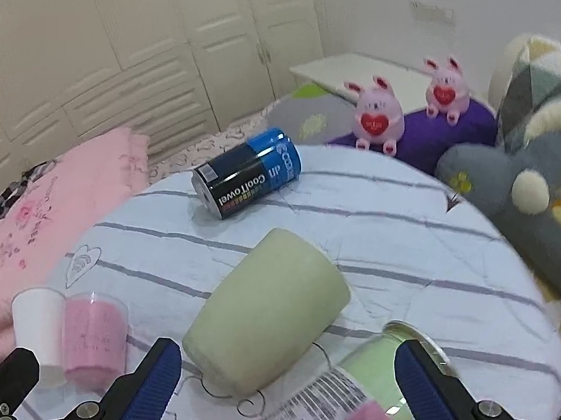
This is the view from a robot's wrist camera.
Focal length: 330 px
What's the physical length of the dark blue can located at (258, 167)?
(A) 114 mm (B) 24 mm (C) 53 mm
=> A
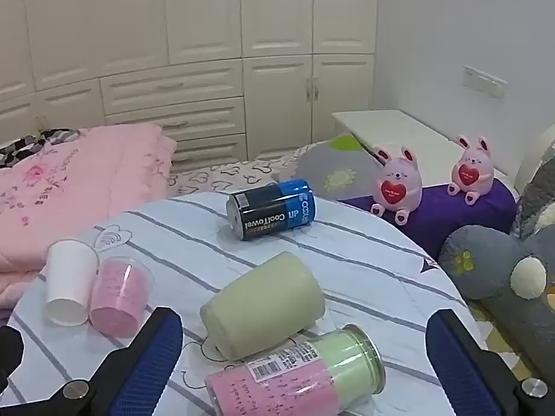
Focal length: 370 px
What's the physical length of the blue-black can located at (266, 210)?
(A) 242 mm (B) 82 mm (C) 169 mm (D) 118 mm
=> D
